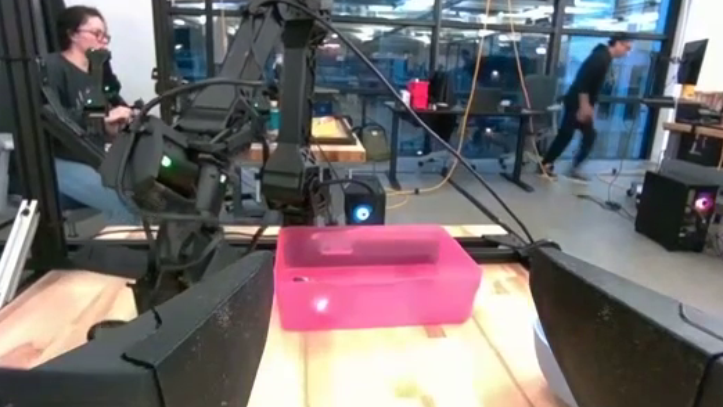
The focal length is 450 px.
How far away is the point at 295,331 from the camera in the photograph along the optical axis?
0.535m

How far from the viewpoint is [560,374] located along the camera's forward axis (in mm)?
390

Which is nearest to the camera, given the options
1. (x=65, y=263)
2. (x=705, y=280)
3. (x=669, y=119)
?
(x=65, y=263)

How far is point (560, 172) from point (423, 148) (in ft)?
4.830

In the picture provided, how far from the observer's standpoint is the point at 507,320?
1.877ft

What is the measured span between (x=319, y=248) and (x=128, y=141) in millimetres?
341

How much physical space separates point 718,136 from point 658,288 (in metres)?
1.329

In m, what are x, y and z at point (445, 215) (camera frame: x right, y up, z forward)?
(0.668, -0.091, 3.582)

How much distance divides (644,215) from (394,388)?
3.519 meters

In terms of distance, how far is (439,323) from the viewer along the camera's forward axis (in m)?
0.559

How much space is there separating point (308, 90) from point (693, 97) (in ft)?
13.080

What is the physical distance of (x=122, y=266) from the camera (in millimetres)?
407

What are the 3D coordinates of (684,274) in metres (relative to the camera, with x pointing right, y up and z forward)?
(1.951, -0.430, 2.656)

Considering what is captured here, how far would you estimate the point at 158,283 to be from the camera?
436mm

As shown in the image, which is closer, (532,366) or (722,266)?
(532,366)

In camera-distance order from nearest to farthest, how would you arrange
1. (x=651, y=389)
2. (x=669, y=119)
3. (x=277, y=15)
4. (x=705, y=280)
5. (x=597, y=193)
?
(x=651, y=389), (x=277, y=15), (x=705, y=280), (x=669, y=119), (x=597, y=193)

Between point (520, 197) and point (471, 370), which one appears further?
point (520, 197)

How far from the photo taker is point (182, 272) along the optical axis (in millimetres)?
454

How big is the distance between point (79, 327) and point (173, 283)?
17.7 centimetres

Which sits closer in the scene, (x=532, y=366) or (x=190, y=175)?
(x=190, y=175)

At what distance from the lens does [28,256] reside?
25.52 inches

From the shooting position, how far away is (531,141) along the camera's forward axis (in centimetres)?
462.1

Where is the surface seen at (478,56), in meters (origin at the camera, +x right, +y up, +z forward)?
(1.116, 1.406, 4.240)
